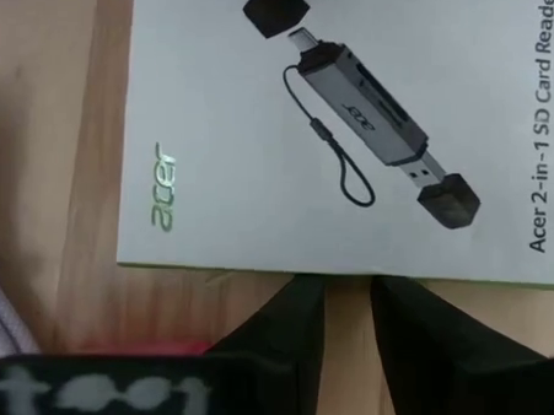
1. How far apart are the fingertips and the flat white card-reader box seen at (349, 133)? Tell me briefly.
The flat white card-reader box seen at (349, 133) sits 4.0cm from the gripper's fingertips.
